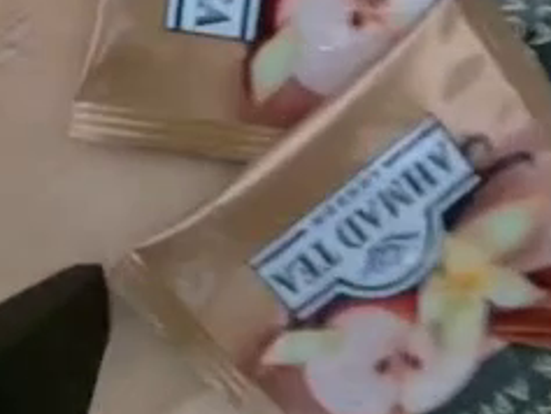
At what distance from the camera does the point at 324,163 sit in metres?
0.106

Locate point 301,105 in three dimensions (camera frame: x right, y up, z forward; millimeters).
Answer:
(4, 14, 104)

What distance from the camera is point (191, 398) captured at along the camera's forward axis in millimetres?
112

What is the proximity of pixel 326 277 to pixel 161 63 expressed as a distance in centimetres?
3.8

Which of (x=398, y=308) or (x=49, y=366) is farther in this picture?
(x=398, y=308)

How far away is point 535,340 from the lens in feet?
0.368

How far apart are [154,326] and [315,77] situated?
42mm

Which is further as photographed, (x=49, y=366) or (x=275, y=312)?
(x=275, y=312)

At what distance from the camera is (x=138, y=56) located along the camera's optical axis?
101 mm

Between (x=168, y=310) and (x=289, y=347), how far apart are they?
0.018 metres

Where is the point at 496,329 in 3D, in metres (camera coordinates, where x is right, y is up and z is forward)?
(0.033, -0.018, 0.111)

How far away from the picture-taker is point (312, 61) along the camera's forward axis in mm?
103

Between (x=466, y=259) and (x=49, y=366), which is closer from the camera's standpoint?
(x=49, y=366)

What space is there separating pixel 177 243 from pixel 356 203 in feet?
0.085

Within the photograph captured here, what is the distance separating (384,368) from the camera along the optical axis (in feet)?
0.366

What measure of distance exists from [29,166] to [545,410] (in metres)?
0.084

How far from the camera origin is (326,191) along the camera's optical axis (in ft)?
0.351

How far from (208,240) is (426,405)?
4.1 centimetres

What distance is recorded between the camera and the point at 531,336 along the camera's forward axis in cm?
11.2

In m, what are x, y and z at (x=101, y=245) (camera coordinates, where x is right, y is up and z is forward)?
(-0.024, -0.005, 0.106)

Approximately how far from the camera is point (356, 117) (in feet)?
0.343
